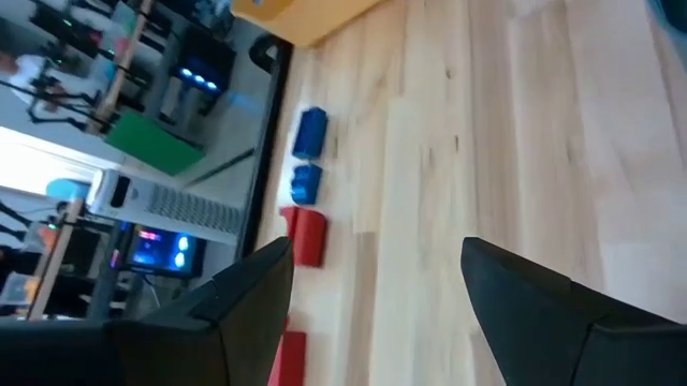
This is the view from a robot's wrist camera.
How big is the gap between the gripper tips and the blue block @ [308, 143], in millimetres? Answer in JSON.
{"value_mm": 345}

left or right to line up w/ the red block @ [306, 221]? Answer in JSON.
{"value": "left"}

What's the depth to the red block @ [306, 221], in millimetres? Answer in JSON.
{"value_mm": 384}

